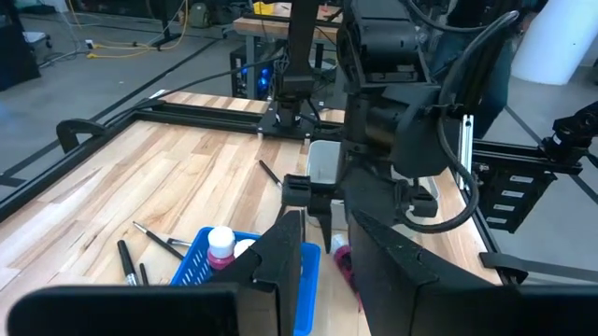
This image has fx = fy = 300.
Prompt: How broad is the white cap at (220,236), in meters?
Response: Just about 0.026 meters.

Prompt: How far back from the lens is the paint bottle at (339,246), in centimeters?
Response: Depth: 41.8 centimeters.

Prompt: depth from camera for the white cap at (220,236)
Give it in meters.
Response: It's 0.318 meters away.

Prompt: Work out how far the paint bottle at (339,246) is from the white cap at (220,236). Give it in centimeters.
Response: That's roughly 17.4 centimeters.

